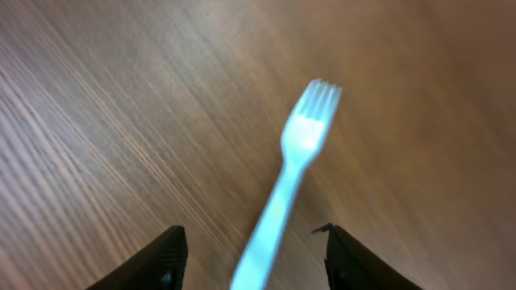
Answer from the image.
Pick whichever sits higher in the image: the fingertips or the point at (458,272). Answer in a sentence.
In the image, the fingertips appear higher than the point at (458,272).

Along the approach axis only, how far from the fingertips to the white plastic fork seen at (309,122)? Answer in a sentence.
The axial distance from the jaws to the white plastic fork seen at (309,122) is 98 mm.

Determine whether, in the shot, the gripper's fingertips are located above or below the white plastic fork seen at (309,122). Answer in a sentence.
In the shot, the gripper's fingertips are below the white plastic fork seen at (309,122).

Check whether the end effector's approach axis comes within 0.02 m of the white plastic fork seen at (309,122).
No.

